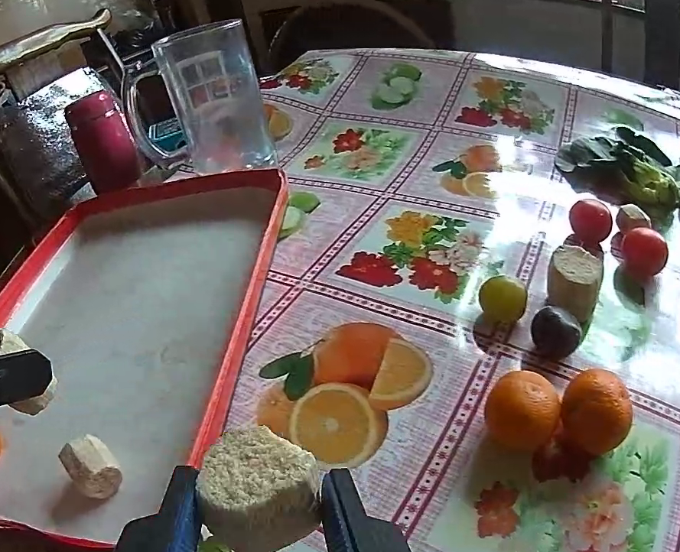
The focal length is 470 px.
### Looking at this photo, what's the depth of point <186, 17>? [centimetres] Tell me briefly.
Along the camera's viewing axis, point <186, 17> is 146.2 centimetres out.

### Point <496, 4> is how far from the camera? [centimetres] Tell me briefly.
Point <496, 4> lies at roughly 134.7 centimetres from the camera.

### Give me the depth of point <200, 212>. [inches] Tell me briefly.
In this image, the depth of point <200, 212> is roughly 14.8 inches.

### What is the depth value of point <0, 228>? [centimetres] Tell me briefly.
Looking through the camera, point <0, 228> is about 98.8 centimetres away.

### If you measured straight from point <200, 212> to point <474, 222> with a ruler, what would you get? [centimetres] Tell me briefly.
Between point <200, 212> and point <474, 222>, the distance is 21.5 centimetres.

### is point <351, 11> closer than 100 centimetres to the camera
nope

